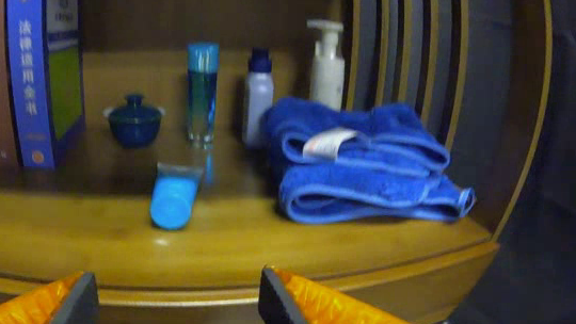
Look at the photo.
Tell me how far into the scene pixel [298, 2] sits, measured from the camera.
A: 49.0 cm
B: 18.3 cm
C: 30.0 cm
A: 49.0 cm
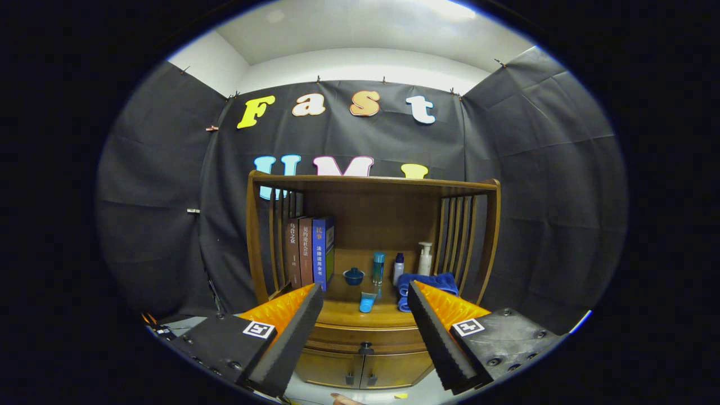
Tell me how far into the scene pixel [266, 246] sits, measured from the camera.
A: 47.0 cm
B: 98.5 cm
B: 98.5 cm
